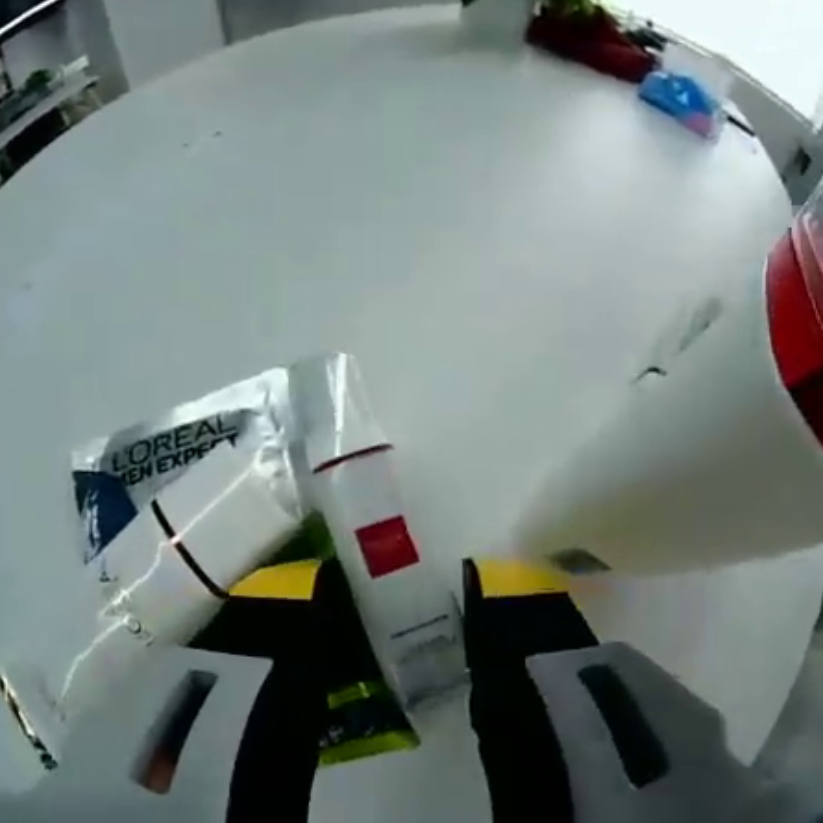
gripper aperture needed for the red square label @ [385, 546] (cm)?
My estimate is 1.5 centimetres.
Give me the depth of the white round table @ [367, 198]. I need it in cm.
Somewhere near 22.6 centimetres.
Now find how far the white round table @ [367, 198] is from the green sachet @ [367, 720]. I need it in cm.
Best guess: 26.7 centimetres.
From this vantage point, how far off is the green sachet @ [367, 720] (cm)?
Roughly 10.1 centimetres from the viewpoint.
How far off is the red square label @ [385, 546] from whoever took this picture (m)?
That's 0.108 metres.
